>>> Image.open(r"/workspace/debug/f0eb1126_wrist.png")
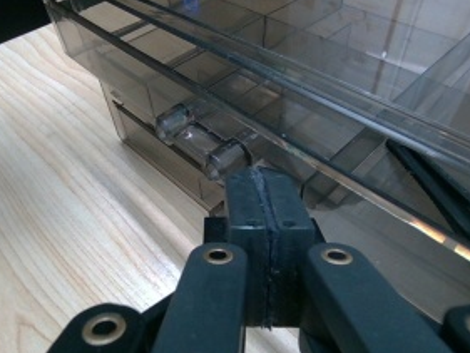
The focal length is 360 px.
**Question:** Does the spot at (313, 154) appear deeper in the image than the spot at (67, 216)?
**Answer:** No.

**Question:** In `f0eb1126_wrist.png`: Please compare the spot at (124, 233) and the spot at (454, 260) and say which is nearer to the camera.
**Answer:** The spot at (454, 260).

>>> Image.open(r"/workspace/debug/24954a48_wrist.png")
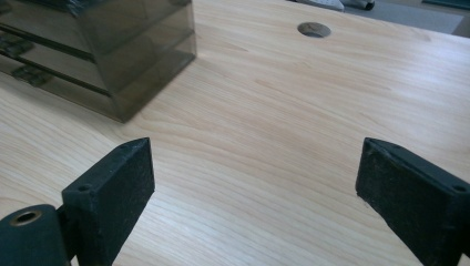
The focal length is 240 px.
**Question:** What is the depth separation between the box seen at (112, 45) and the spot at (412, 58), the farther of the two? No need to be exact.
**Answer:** ~13 centimetres.

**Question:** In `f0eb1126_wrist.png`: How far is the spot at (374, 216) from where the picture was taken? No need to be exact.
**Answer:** ~8 centimetres.

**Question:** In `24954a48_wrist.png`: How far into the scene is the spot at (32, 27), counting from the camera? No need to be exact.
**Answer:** ~18 centimetres.

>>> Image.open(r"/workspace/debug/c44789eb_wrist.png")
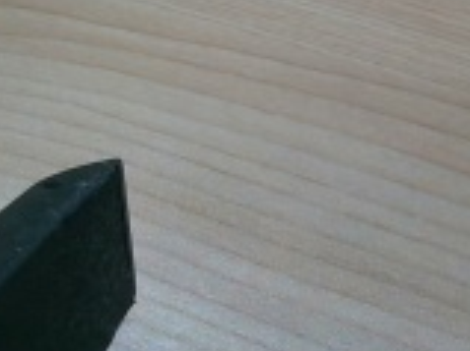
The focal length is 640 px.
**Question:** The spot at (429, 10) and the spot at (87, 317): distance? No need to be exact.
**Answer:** ~12 centimetres.

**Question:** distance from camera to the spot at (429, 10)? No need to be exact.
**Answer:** ~16 centimetres.

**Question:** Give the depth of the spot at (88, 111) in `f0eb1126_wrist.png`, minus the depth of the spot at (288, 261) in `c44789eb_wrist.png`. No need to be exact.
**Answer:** 14 centimetres.

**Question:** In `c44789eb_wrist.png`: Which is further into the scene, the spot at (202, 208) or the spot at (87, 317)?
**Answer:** The spot at (202, 208).

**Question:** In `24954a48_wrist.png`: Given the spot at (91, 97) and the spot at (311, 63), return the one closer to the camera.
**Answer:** The spot at (91, 97).

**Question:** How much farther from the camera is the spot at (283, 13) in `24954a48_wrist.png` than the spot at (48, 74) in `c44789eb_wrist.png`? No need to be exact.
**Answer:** 23 centimetres.

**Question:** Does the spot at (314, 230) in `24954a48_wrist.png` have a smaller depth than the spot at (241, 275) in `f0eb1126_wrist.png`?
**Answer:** No.

